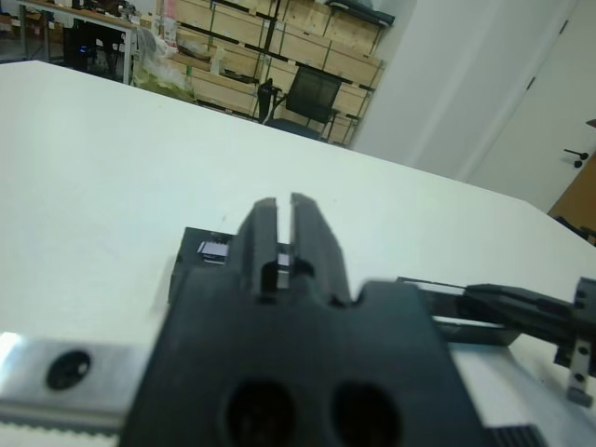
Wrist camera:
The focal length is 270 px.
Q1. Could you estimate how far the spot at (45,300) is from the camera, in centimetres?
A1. Approximately 16.1 cm

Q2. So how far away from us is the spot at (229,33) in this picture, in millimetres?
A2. Approximately 2784 mm

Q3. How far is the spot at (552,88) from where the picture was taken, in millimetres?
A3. Approximately 2115 mm

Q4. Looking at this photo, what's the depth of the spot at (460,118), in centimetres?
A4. Approximately 262.2 cm

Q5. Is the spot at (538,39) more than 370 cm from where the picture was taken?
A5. No

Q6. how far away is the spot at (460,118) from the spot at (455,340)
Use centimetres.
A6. Approximately 306.2 cm

